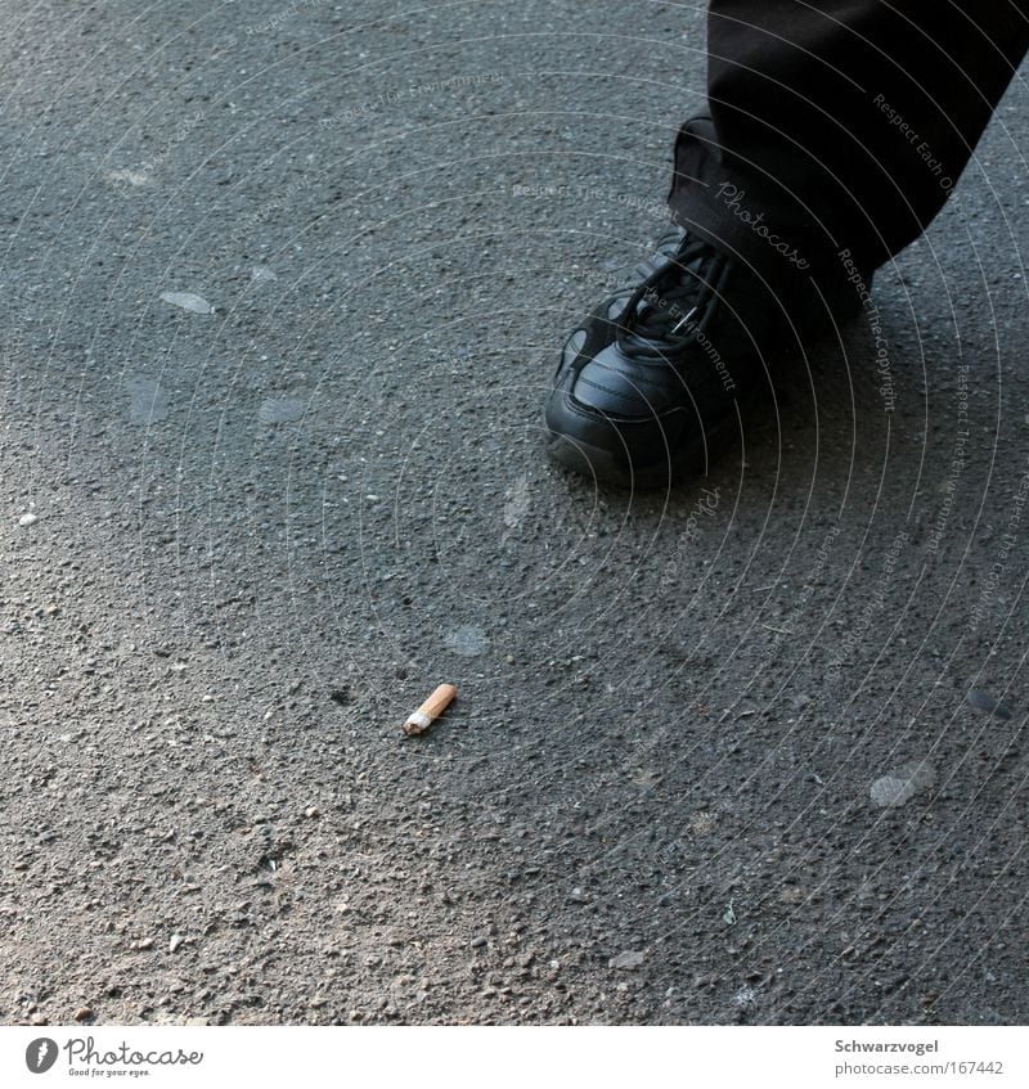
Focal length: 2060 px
**Question:** Could you tell me the width of the black leather shoe? I need it in millimeters.
**Answer:** roughly 107 millimeters

**Question:** I'd like the distance from the camera to the black leather shoe. I need it in millimeters.
**Answer:** roughly 1184 millimeters

